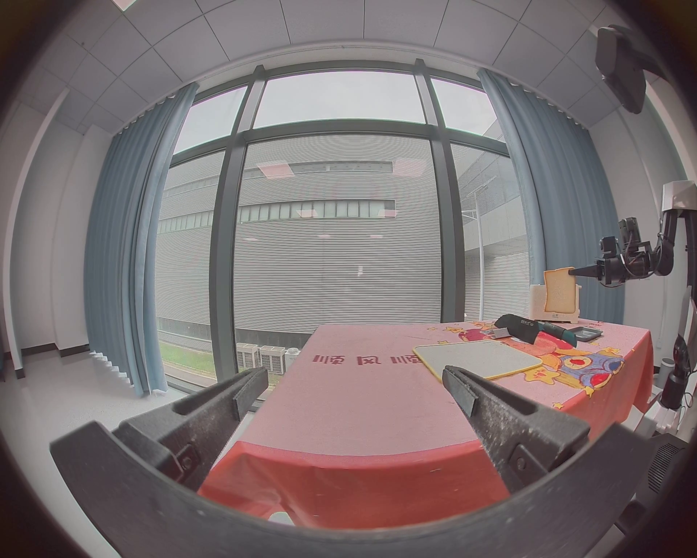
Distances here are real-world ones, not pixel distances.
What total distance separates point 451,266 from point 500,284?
455 mm

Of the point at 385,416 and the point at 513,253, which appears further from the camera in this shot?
the point at 513,253

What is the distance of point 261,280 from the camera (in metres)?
1.186

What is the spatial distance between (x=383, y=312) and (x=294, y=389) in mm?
949

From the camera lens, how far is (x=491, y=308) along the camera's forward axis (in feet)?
3.645

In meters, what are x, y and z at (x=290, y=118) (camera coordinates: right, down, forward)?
(-0.471, -1.261, 1.183)

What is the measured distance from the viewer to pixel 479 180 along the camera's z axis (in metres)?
1.139

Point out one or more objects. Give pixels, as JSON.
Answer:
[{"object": "dark grey tray", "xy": [590, 334]}]

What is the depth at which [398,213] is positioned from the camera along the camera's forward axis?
46.11 inches

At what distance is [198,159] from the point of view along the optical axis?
1.126 m

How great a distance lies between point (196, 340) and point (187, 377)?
40.9 centimetres

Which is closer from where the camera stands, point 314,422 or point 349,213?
point 314,422

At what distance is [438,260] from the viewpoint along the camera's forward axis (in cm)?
116.4

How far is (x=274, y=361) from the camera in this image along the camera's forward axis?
46.35 inches

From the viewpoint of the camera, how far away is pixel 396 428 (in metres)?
0.183

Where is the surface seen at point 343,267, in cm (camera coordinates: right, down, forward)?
(-3.8, -6.4, 117.5)

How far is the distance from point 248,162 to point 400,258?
1.323 metres

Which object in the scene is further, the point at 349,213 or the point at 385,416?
the point at 349,213
